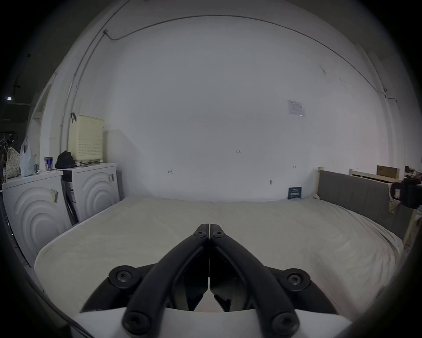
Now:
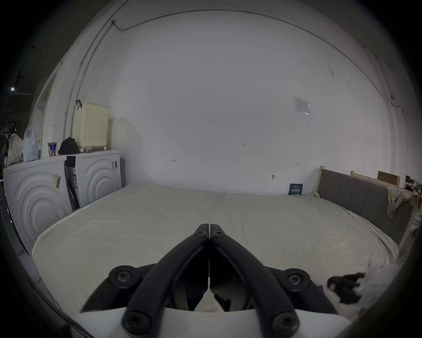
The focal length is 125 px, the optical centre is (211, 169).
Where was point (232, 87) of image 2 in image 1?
[224, 95]
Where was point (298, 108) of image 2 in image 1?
[292, 111]
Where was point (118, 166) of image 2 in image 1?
[115, 179]
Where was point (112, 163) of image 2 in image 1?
[108, 176]
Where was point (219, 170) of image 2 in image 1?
[216, 179]
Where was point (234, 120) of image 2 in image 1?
[228, 127]
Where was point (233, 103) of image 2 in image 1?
[227, 110]
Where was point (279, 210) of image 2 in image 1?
[279, 216]
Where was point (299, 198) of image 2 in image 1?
[299, 202]
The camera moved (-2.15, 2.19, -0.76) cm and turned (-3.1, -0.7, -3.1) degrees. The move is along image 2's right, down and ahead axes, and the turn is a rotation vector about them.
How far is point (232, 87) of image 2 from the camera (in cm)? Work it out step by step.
Match in image 1: (224, 95)
Lens distortion: too large to triangulate
Depth ≈ 103.3 cm
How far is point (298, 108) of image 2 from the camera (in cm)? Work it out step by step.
Match in image 1: (292, 111)
Lens distortion: too large to triangulate
Depth ≈ 101.5 cm
